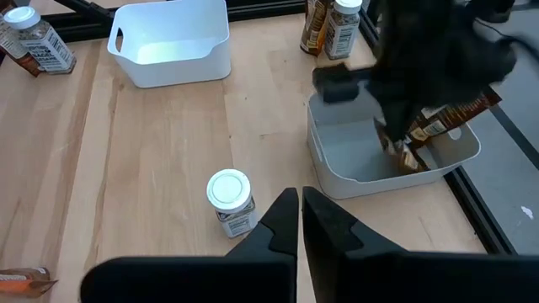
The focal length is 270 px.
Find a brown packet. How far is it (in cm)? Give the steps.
Position in the image: (313, 34)
Endpoints: (305, 25), (326, 28)
Apparent size = √((326 - 305)² + (28 - 25)²) = 21 px
Actual size ≈ 4.0 cm
Distance from the camera = focal length · actual size / apparent size = 270 · 4.0 / 21 = 51.4 cm
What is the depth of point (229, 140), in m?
0.430
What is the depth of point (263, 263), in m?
0.035
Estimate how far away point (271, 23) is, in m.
0.587
